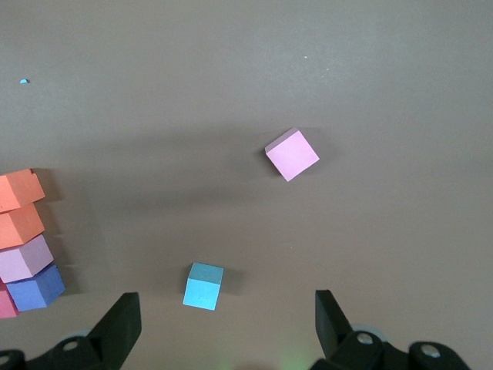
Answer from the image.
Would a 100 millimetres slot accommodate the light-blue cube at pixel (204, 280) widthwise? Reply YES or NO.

YES

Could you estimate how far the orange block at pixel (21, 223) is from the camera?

The orange block at pixel (21, 223) sits about 537 millimetres away.

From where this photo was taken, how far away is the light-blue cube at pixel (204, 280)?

548 millimetres from the camera.

